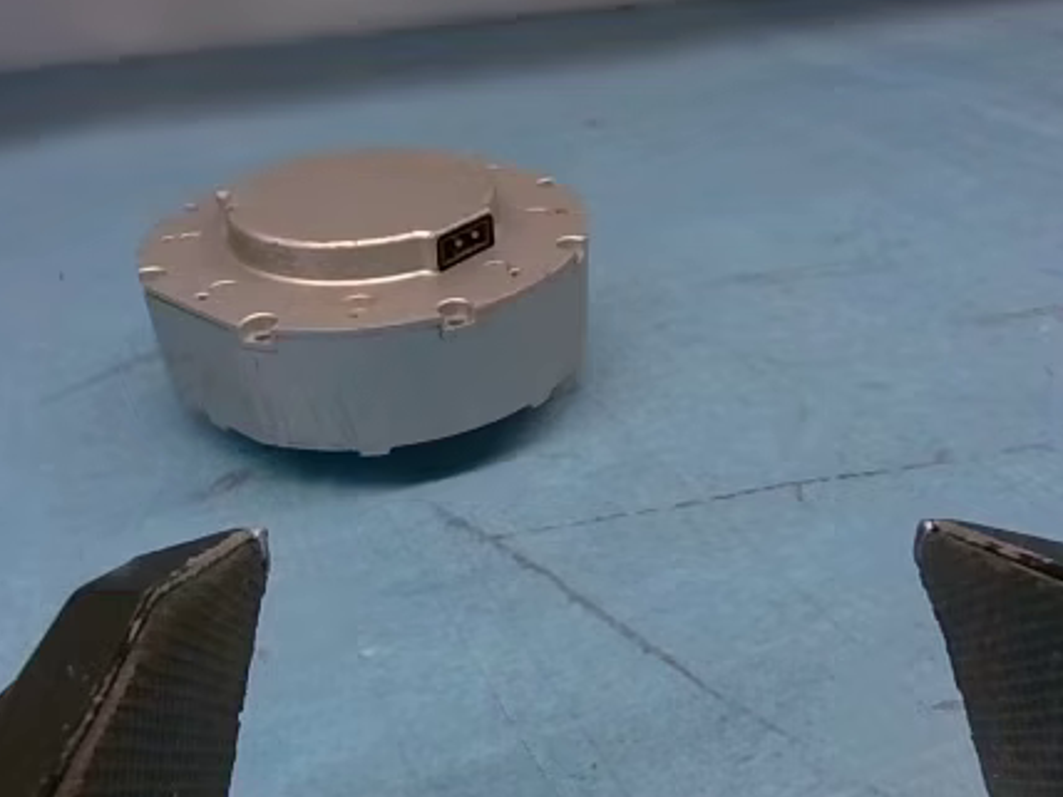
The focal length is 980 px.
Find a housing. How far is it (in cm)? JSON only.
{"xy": [363, 331], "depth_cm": 18.9}
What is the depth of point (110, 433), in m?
0.227
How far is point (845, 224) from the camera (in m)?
0.308
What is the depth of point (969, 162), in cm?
34.8
